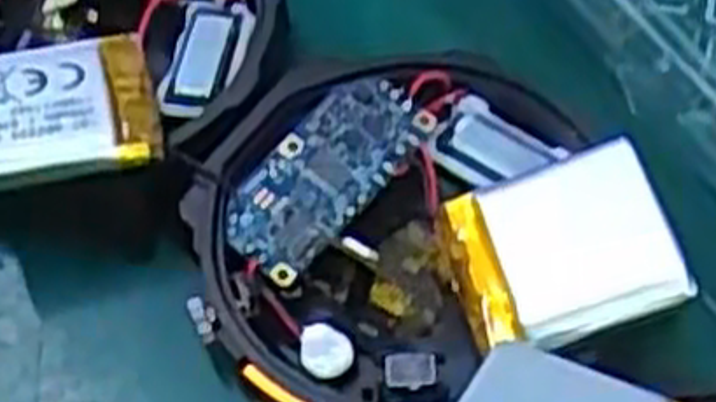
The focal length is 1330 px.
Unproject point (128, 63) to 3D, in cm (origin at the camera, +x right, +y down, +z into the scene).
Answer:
(-2.8, -1.7, 16.2)

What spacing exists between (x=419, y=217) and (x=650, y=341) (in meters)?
0.033

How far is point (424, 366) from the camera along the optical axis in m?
0.137

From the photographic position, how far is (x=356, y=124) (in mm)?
157

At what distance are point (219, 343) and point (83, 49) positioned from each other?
0.039m

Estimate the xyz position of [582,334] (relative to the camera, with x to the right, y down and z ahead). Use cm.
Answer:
(2.3, 1.4, 13.8)

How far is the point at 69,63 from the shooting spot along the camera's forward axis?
0.523ft

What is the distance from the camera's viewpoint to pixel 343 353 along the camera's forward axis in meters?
0.145

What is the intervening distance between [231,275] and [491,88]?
0.127ft

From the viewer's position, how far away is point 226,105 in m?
0.159

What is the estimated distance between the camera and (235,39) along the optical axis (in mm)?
167

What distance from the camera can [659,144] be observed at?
153mm

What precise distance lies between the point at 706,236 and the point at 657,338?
17mm

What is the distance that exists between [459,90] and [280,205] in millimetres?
26

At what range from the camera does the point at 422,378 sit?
13.8 cm

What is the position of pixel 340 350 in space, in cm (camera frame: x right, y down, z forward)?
(-0.2, 1.6, 14.5)

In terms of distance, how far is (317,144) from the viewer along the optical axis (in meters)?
0.156
